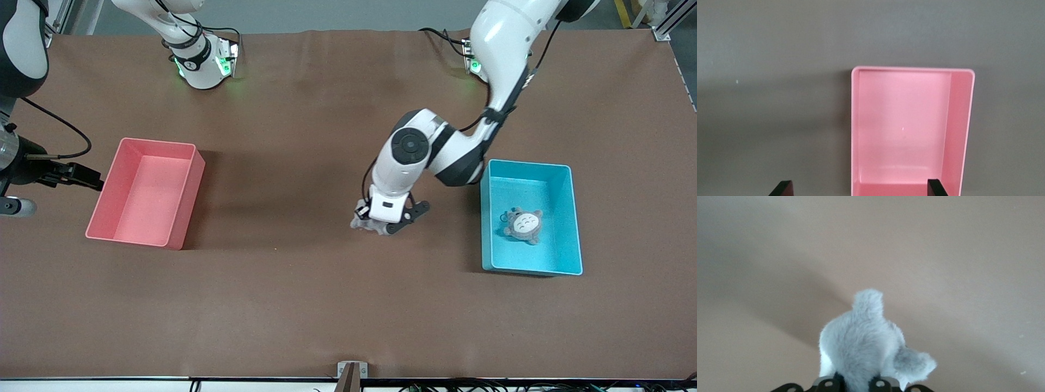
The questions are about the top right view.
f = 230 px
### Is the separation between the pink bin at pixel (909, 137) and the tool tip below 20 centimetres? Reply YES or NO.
NO

